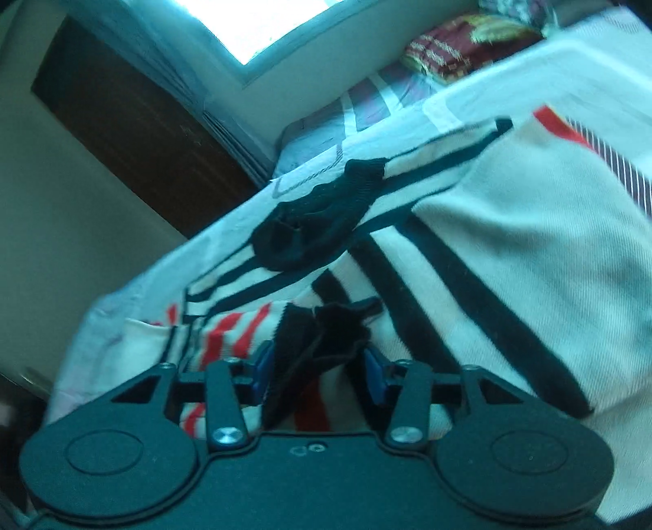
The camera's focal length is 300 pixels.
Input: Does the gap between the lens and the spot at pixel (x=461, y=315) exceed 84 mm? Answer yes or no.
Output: yes
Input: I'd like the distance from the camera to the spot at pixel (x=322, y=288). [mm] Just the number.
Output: 201
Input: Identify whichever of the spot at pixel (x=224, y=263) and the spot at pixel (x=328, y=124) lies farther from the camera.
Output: spot at pixel (x=328, y=124)
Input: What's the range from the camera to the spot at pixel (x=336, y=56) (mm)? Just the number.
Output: 1335
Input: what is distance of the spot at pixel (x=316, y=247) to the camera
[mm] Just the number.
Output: 246
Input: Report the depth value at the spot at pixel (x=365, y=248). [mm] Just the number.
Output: 196
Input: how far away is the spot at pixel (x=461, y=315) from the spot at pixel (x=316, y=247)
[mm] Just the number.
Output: 139
